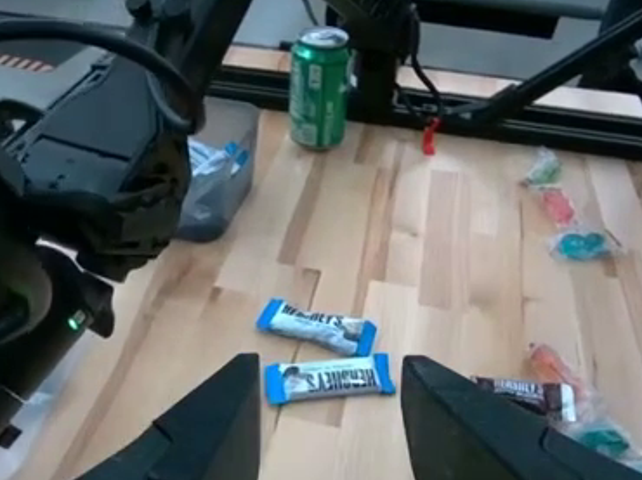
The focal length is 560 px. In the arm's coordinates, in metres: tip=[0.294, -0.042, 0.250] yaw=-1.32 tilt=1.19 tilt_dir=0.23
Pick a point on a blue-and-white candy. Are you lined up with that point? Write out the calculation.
Blue-and-white candy: at (328, 380)
Going straight down, the gripper lands: below the image
Error right in the image ≈ 0.037 m
Error up in the image ≈ 0.189 m
Image right, in the arm's axes = (cos(yaw), sin(yaw)) = (cos(-1.32), sin(-1.32)) = (0.248, -0.969)
Image up, in the arm's axes = (-sin(yaw), cos(yaw)) = (0.969, 0.248)
Move = error right × image right + error up × image up = 0.037 × (0.248, -0.969) + 0.189 × (0.969, 0.248) = (0.192, 0.011) m
Target = tip + move = (0.294, -0.042) + (0.192, 0.011) = (0.486, -0.031) m
Distance to move = √(0.192² + 0.011²) = 0.192 m
Lined up (within 0.02 m)? 0.192 ≥ 0.02, so no
